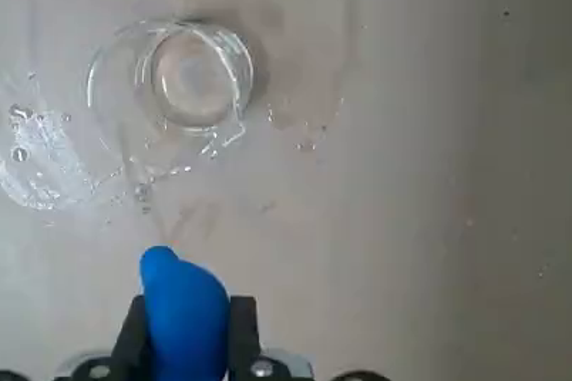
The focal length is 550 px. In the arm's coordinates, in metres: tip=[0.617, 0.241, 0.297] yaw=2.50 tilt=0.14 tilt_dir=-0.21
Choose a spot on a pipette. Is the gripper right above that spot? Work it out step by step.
Pipette: at (184, 324)
Spot straight below the gripper: (196, 321)
Offset right in the image ≈ 0.002 m
Offset up in the image ≈ 0.013 m
Image right, in the arm's axes = (cos(yaw), sin(yaw)) = (cos(2.50), sin(2.50)) = (-0.801, 0.598)
Image up, in the arm's axes = (-sin(yaw), cos(yaw)) = (-0.598, -0.801)
Move = offset right × image right + offset up × image up = 0.002 × (-0.801, 0.598) + 0.013 × (-0.598, -0.801) = (-0.009, -0.009) m
Goal = tip + move = (0.617, 0.241) + (-0.009, -0.009) = (0.608, 0.232) m
Distance to move = √((-0.009)² + (-0.009)²) = 0.013 m
Lined up (within 0.02 m)? 0.013 < 0.02, so yes
